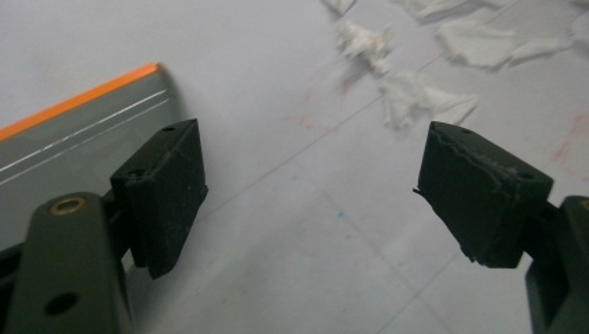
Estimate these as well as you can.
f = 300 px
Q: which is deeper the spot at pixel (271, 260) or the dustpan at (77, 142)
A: The dustpan at (77, 142)
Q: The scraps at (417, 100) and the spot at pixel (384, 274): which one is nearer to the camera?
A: The spot at pixel (384, 274)
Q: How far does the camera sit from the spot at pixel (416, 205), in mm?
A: ~156 millimeters
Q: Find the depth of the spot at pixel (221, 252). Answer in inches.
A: ~5.8 inches
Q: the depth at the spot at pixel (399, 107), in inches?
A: ~7.3 inches
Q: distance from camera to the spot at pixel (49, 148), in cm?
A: ~17.7 centimeters
